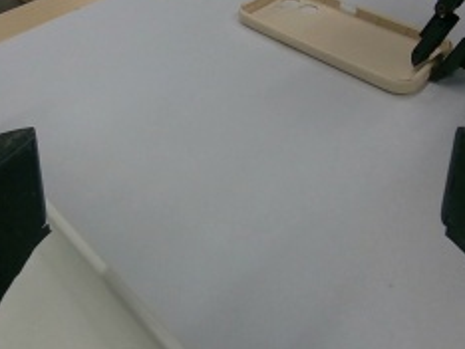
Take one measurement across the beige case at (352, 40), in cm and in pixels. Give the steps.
Real size ~ 17.0 cm
Edge pixels: (251, 2), (431, 71)
Size in pixels = sqrt((431 - 251)**2 + (71 - 2)**2) = 193 px
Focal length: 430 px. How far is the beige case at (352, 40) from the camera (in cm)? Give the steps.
Depth = focal length * real size / size in pixels = 430 * 17.0 / 193 = 37.9 cm
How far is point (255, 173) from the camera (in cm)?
26.3
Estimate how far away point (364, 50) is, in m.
0.355
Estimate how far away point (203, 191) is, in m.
0.254
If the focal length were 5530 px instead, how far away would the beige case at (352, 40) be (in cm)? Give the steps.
Depth = focal length * real size / size in pixels = 5530 * 17.0 / 193 = 487.1 cm
